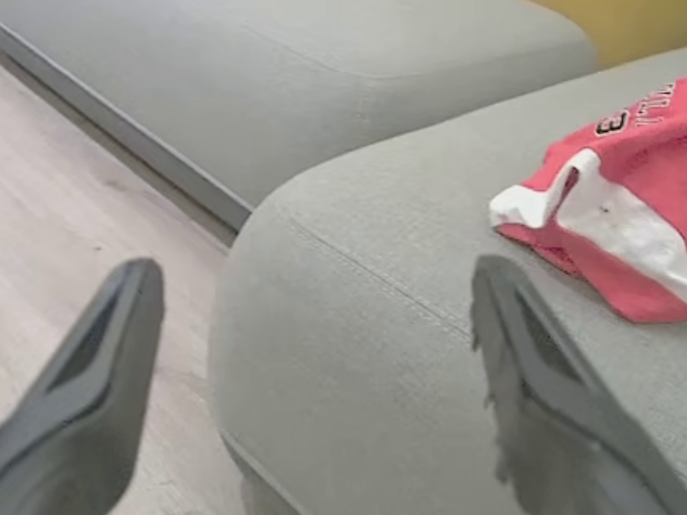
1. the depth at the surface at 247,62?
Around 98.5 cm
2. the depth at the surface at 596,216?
Around 48.5 cm
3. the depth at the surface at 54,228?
Around 112.7 cm
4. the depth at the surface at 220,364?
Around 67.4 cm
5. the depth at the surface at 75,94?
Around 133.6 cm
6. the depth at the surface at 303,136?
Around 92.3 cm
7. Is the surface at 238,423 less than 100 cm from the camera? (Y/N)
Y
